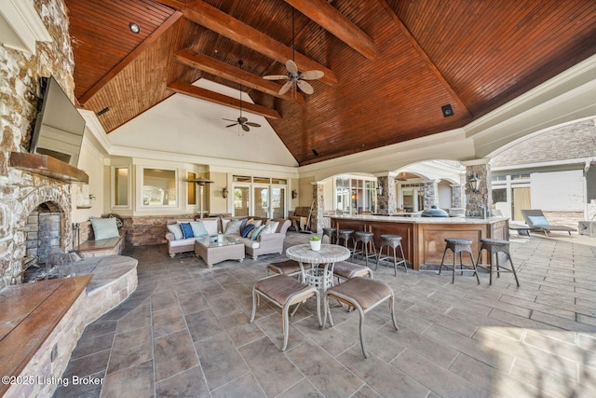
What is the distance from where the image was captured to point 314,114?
293 inches

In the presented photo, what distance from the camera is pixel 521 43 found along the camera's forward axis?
3.42 meters

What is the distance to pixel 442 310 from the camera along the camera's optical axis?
2.83m

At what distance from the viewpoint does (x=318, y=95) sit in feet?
21.8

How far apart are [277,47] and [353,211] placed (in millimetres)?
8920

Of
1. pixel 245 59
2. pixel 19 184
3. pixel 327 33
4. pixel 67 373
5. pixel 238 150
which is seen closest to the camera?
pixel 67 373

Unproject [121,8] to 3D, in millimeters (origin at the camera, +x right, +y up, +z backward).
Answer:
(-2447, 2634, -3012)

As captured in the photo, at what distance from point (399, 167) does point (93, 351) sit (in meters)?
7.48

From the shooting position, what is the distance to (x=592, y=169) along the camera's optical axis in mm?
8500

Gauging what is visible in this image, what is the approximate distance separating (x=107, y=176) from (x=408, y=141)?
9.64 m

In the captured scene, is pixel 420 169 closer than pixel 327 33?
No

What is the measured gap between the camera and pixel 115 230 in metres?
5.75

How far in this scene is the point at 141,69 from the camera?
446cm

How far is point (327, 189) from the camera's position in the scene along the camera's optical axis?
36.1ft

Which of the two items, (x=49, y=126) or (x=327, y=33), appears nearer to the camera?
(x=49, y=126)

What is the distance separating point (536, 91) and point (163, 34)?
254 inches

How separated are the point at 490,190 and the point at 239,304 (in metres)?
5.89

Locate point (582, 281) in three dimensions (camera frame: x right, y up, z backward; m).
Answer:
(4.90, -1.41, -3.74)

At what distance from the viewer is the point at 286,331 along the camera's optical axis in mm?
2119

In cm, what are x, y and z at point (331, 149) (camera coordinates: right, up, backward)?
(140, 203, -895)

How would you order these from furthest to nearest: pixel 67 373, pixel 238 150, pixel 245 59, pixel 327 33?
pixel 238 150 → pixel 245 59 → pixel 327 33 → pixel 67 373

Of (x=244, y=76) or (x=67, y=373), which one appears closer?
(x=67, y=373)

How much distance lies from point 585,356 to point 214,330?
3614 millimetres
